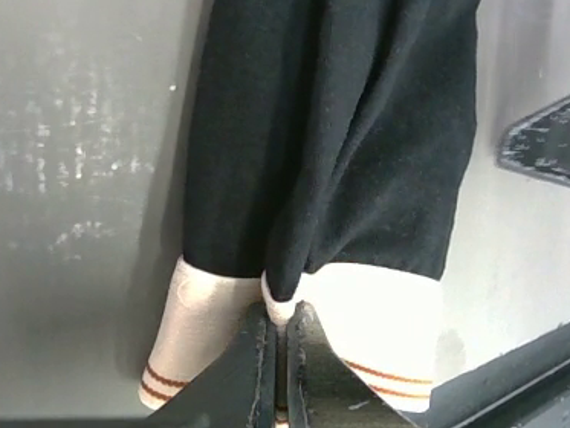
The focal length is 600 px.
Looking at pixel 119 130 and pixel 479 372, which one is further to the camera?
pixel 479 372

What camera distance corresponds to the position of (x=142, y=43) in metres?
0.13

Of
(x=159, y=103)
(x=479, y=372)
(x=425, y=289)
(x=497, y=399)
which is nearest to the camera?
(x=159, y=103)

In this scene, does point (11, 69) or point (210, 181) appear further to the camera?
point (210, 181)

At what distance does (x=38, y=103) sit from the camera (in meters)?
0.12

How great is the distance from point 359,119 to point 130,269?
68 millimetres

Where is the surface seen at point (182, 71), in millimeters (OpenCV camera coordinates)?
(-24, -33, 139)

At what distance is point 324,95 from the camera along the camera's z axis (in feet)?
0.46

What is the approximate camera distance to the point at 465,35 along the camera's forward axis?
185 millimetres

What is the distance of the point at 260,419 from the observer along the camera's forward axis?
0.08m

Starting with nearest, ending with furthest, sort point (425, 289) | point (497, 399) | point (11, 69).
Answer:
point (11, 69) → point (425, 289) → point (497, 399)

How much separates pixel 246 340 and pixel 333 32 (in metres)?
0.07

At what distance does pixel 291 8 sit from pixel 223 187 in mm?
45

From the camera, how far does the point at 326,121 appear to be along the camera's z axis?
140mm

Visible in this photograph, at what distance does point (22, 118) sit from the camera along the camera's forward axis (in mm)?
116

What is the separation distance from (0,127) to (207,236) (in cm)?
4.8

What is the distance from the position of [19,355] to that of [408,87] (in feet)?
0.39

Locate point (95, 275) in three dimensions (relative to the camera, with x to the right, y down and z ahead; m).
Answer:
(-0.041, 0.014, 0.130)

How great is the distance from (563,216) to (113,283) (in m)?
0.23

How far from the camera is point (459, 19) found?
0.18 metres

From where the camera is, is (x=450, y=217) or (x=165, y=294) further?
(x=450, y=217)

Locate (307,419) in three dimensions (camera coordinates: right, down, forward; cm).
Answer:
(0.3, 2.7, 7.7)

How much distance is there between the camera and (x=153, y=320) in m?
0.14
